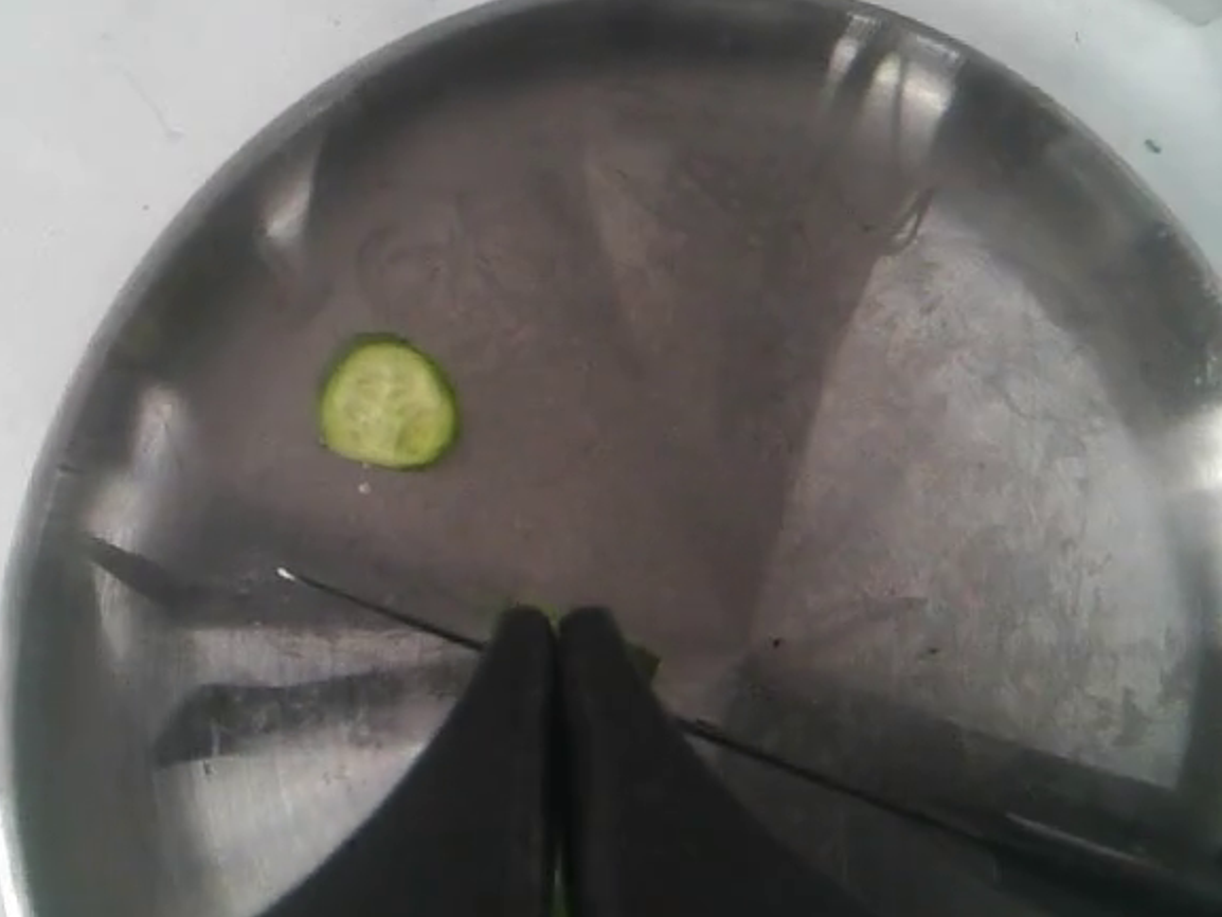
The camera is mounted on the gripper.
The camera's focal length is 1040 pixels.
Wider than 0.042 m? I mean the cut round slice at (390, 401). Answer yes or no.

no

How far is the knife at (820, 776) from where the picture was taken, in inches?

8.3 in

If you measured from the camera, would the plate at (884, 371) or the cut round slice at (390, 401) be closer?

the cut round slice

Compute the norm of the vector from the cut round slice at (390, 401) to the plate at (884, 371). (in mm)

109 mm

